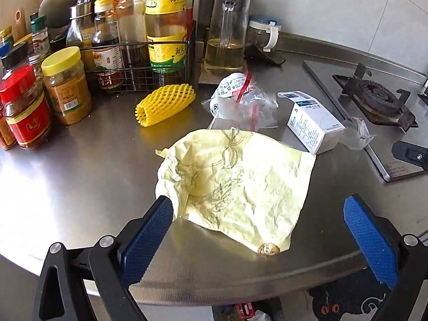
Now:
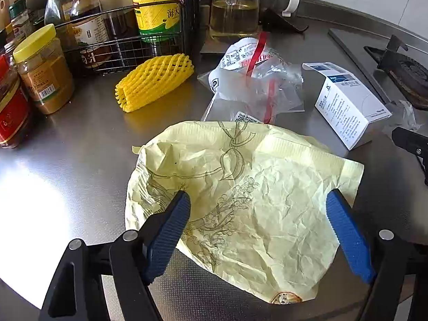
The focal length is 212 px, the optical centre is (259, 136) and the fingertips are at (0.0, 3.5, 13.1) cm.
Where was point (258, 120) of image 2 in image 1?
[245, 130]
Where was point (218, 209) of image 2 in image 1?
[221, 187]
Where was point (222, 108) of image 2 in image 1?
[220, 124]
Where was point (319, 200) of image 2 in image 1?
[287, 179]
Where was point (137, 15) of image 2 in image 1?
[150, 50]
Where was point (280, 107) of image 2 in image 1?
[260, 124]
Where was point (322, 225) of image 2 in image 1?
[290, 195]
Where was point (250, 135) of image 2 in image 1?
[241, 138]
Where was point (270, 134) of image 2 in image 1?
[254, 137]
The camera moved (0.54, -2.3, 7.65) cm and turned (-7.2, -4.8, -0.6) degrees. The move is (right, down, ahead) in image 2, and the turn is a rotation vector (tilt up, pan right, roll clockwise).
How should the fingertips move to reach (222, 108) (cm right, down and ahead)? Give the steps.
Match in image 1: (220, 124)
Lens distortion: small
Corrected for the turn = (220, 124) rotated by (7.2, 4.8, 0.6) degrees = (238, 97)
Disparity in x = 238 - 222 = 16 px
Pixels from centre = 238 - 259 = -21 px
Depth = (focal length * move right - pixels from centre * move ahead) / disparity = (212 * 0.54 - (-21) * 7.65) / 16 = (114.48 - (-160.65)) / 16 = 275.13 / 16 = 17.2 cm
Right of the camera: about -3.1 cm
Down from the camera: about -2.4 cm
From the fingertips = (right, down, depth) - fingertips = (-3.1, -2.4, 17.2) - (0.0, 3.5, 13.1) = (-3.1, -5.9, 4.1) cm
Would the fingertips close on that exact spot? no
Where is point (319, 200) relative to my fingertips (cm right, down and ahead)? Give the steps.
Match in image 1: (287, 179)
Lens distortion: too large to triangulate
Depth by eye: about 11.7 cm
Right of the camera: about 3.5 cm
Down from the camera: about 3.8 cm
From the fingertips = (right, down, depth) - fingertips = (3.5, 3.8, 11.7) - (0.0, 3.5, 13.1) = (3.5, 0.3, -1.4) cm
Would the fingertips close on that exact spot? maybe
